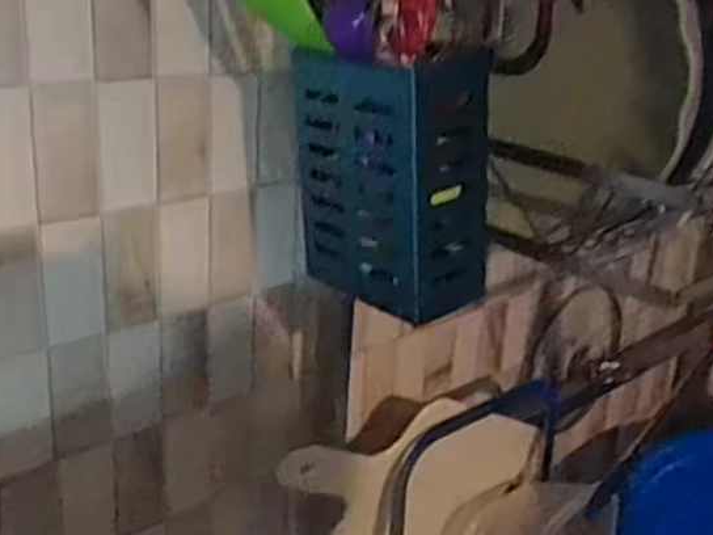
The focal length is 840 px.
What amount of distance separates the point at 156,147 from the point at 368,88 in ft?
0.527

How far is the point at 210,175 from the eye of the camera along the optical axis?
0.521 m

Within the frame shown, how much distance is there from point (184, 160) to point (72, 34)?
0.333 feet

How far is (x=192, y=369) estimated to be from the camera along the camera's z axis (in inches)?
22.09

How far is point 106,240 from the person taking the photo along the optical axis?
48.5 centimetres

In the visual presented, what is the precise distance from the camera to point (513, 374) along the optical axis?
826 mm

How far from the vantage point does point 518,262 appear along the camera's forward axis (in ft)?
2.560

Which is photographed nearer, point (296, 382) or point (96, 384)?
point (96, 384)

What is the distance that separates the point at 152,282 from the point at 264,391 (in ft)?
0.448

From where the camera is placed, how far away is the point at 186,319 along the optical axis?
0.546 metres

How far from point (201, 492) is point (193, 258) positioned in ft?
0.571

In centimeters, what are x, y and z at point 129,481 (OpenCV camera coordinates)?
(-14.7, 13.9, 54.2)

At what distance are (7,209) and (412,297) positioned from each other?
0.218m

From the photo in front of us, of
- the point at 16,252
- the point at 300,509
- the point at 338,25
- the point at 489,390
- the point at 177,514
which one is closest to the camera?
the point at 338,25

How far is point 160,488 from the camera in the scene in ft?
1.848

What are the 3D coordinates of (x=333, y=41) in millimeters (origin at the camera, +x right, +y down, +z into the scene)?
(-11, -105, 390)

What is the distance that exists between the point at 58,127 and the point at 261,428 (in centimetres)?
27.4

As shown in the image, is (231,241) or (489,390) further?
(489,390)

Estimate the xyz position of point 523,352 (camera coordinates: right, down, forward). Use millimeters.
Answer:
(163, 83, 832)

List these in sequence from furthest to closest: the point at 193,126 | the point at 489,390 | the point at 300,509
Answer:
the point at 489,390, the point at 300,509, the point at 193,126

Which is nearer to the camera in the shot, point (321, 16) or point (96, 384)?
point (321, 16)

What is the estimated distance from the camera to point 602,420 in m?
1.037

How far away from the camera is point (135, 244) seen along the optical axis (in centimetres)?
49.9
